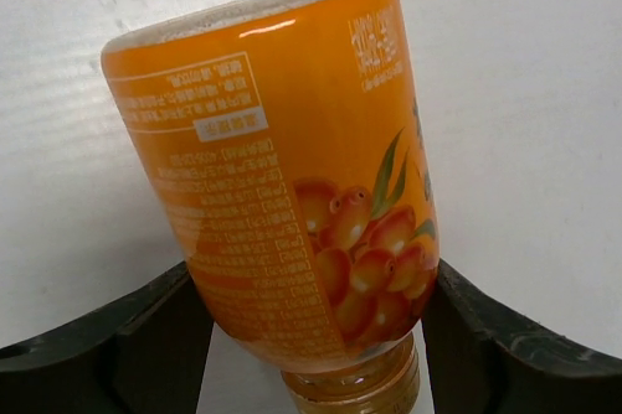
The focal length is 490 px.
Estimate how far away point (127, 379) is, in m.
0.09
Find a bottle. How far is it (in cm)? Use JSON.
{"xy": [266, 104], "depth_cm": 8.1}
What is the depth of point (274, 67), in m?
0.08
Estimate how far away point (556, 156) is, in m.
0.18
